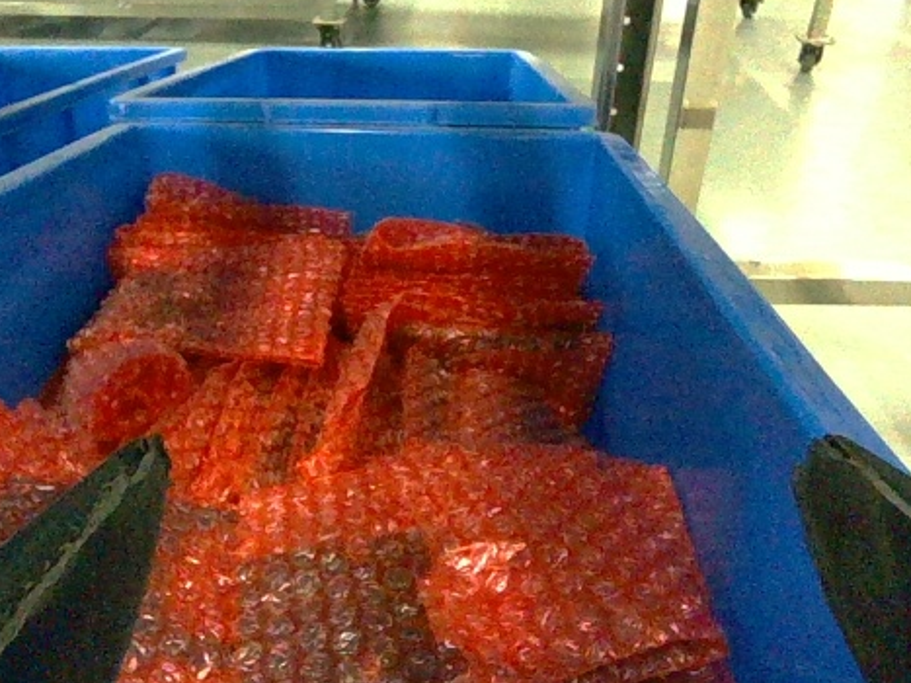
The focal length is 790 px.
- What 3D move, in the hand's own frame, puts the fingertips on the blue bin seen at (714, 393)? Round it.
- 4 in right, then 4 in down, then 6 in forward.
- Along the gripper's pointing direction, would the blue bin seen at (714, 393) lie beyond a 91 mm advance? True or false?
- True.
